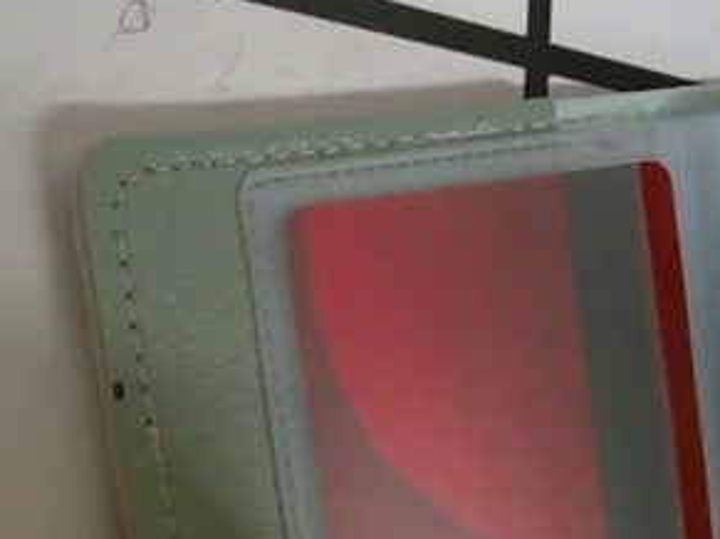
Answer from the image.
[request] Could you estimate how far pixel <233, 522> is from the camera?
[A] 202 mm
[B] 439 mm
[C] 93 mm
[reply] C
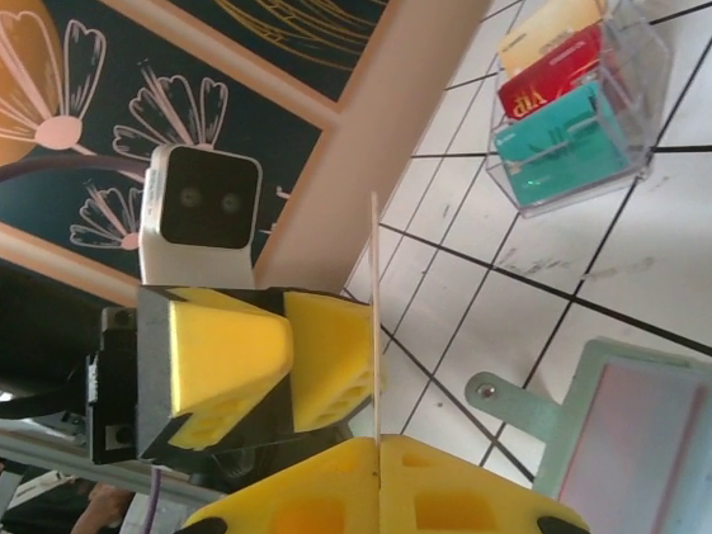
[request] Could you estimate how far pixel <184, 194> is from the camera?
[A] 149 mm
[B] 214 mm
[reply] B
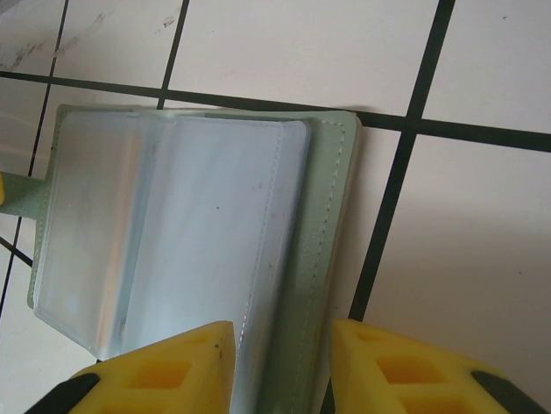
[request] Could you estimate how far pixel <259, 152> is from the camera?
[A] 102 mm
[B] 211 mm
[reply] A
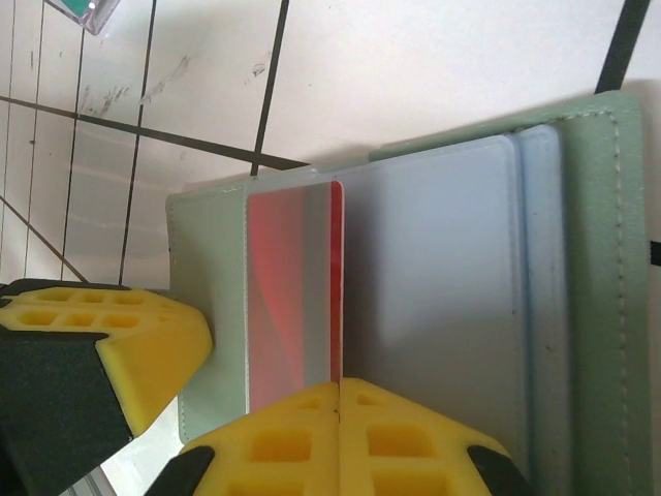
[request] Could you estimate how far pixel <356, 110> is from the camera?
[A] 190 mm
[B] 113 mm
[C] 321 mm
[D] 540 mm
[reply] B
